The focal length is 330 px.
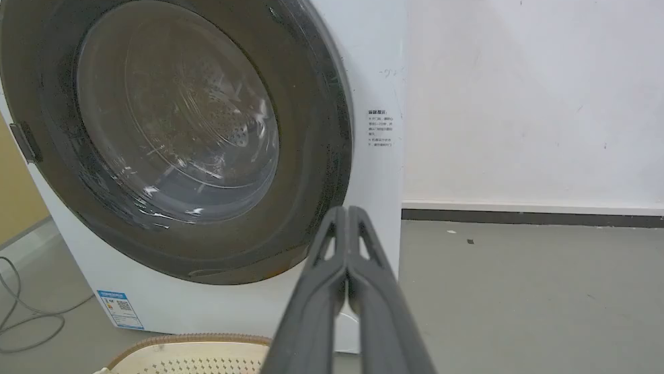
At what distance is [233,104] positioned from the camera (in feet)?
1.57

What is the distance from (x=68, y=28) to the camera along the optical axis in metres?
0.41

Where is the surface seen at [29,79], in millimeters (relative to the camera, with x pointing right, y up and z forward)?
(-407, 145, 440)

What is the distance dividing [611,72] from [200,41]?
918 mm

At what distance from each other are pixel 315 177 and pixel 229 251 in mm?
194

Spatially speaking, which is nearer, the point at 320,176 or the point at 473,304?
the point at 320,176

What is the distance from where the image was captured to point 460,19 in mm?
781

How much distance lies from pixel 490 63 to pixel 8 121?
96.2cm

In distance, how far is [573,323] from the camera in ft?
2.21

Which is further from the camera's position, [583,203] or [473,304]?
[583,203]

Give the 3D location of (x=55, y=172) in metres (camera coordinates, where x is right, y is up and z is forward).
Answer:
(-0.420, 0.022, 0.499)

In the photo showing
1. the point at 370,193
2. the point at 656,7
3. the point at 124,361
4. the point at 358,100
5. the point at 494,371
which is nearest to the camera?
the point at 358,100

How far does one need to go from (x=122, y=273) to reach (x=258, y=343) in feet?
1.02

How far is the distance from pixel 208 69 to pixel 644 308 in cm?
99.5

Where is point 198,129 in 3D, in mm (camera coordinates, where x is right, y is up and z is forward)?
(-206, 88, 514)

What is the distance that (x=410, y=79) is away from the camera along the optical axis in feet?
2.83

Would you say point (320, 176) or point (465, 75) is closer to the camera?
point (320, 176)

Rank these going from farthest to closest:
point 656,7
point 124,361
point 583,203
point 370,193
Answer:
1. point 583,203
2. point 656,7
3. point 124,361
4. point 370,193

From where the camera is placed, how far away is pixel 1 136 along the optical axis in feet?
3.16

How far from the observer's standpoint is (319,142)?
0.39 m

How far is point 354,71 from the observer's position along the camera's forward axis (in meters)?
0.38

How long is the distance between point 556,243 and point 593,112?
0.36m

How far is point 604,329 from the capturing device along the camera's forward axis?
2.131 ft
